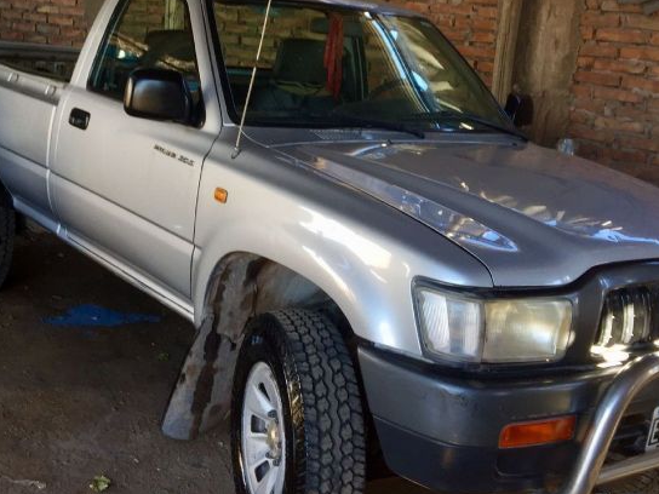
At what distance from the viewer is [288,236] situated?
10.6 feet

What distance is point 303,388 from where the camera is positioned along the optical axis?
3017 millimetres

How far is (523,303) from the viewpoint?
9.07 ft

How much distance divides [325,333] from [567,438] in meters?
0.80

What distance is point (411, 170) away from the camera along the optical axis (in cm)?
348

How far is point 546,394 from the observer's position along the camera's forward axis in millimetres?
2737

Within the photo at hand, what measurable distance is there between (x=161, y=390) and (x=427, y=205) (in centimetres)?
210

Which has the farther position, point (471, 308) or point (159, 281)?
point (159, 281)

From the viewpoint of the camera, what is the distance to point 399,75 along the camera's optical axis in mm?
4304

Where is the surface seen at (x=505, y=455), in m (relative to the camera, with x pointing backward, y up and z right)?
(-2.77, -0.58, 0.49)

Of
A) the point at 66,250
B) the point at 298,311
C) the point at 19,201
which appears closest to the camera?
the point at 298,311

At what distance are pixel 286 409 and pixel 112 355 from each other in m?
2.21

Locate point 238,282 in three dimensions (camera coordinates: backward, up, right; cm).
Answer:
(-369, -13, -34)

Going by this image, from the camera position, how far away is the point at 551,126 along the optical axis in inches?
273

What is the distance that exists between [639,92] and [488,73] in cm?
120

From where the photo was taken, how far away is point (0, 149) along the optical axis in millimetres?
5410

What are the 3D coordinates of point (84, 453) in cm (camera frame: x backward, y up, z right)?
(-400, -82, -98)

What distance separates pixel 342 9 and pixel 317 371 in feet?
6.74

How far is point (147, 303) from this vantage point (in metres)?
5.93

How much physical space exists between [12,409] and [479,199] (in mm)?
2317

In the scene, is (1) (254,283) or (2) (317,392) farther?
(1) (254,283)

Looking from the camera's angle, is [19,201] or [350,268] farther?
[19,201]

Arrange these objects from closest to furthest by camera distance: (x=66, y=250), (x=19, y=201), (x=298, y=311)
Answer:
(x=298, y=311), (x=19, y=201), (x=66, y=250)
